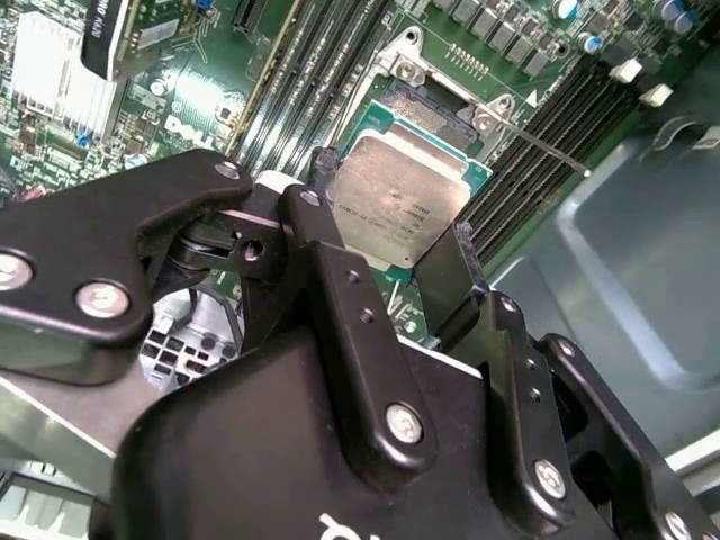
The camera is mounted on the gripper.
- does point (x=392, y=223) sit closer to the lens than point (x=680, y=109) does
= Yes.
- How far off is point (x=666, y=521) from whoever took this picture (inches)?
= 3.2
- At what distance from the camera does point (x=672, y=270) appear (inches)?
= 6.8
